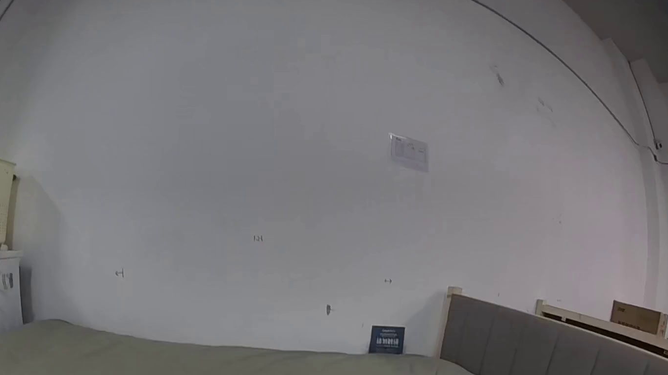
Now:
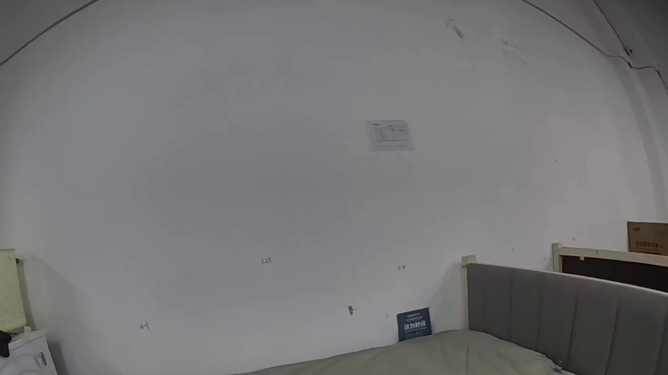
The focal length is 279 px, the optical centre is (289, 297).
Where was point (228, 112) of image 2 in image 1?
[262, 88]
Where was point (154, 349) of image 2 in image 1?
[122, 299]
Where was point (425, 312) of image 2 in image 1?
[401, 331]
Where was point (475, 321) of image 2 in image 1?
[448, 351]
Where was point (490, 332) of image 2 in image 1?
[460, 364]
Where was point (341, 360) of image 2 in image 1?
[307, 355]
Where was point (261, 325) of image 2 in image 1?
[236, 302]
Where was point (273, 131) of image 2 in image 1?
[299, 117]
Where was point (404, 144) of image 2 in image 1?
[420, 166]
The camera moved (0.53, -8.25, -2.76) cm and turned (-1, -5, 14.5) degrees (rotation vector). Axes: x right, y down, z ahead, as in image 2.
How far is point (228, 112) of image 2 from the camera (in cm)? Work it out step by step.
Same point in image 1: (262, 88)
Lens distortion: too large to triangulate
Depth by eye ~ 109.2 cm
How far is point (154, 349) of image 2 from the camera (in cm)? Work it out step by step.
Same point in image 1: (122, 299)
Lens distortion: too large to triangulate
Depth by eye ~ 124.5 cm
